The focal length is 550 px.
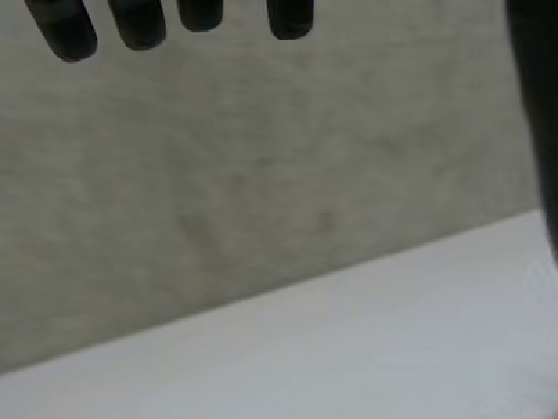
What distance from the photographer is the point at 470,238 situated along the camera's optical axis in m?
0.816

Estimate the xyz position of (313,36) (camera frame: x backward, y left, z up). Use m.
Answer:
(-0.717, -0.046, 0.230)

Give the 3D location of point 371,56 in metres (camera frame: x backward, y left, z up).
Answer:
(-0.755, -0.131, 0.216)

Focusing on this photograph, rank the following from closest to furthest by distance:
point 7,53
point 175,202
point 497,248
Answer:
point 7,53 → point 175,202 → point 497,248

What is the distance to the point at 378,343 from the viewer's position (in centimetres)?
53.1

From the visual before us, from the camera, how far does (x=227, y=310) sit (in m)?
0.674

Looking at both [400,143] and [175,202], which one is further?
[400,143]

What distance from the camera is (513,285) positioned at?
63.8 cm

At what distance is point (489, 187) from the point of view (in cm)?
86.7

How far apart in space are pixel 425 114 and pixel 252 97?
0.277 meters

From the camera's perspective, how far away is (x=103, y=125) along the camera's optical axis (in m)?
0.617

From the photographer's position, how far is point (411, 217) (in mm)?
806

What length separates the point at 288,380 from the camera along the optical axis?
0.483m

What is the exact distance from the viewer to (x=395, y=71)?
2.539 ft

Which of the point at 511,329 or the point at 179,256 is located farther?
the point at 179,256

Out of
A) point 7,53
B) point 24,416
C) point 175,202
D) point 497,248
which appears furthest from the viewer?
point 497,248

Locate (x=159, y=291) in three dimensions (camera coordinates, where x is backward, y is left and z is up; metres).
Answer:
(-0.657, 0.141, -0.097)

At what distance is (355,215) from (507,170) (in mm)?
303

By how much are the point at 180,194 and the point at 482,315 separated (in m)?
0.369

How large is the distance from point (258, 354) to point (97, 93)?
33.6cm

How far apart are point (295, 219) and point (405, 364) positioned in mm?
286

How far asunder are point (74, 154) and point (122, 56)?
4.87 inches
